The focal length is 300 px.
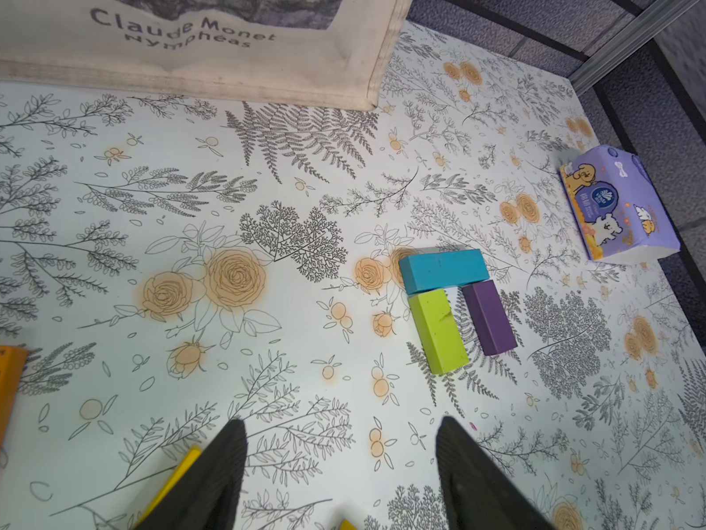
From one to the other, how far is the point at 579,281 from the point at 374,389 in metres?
0.314

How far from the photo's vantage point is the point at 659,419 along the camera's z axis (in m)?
0.359

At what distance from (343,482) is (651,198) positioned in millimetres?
476

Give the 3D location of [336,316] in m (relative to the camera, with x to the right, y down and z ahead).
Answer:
(-0.013, 0.036, 0.224)

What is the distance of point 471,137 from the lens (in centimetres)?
38.1

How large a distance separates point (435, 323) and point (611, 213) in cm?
30.8

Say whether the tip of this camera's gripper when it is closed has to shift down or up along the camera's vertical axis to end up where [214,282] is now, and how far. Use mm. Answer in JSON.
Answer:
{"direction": "up", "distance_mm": 39}

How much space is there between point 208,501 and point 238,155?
0.711ft

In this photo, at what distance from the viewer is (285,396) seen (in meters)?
0.190

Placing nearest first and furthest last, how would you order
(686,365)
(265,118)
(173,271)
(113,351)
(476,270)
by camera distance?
(113,351) → (173,271) → (265,118) → (476,270) → (686,365)

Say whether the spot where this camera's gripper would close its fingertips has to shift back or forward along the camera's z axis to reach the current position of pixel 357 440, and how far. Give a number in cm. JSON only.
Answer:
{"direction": "forward", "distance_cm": 10.6}

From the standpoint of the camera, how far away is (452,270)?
271 millimetres

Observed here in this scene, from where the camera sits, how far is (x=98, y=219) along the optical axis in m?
0.174

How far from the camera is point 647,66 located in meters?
0.558

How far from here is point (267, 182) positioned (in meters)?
0.234

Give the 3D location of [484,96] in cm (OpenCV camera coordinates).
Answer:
(18.3, -22.1, 42.9)

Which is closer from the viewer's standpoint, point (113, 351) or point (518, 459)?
point (113, 351)

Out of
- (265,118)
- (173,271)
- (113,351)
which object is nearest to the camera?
(113,351)

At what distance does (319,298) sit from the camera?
0.222m

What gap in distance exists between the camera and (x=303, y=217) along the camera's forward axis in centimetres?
23.8

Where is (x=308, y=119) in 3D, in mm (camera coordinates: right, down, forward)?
(-42, -126, 273)

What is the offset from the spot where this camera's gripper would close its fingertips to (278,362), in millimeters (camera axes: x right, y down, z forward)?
(-45, 10, 99)

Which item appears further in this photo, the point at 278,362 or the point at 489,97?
the point at 489,97

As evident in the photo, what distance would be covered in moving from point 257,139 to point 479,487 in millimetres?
250

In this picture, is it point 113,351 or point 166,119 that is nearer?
point 113,351

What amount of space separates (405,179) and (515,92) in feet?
1.022

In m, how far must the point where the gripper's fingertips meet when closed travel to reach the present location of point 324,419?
0.111
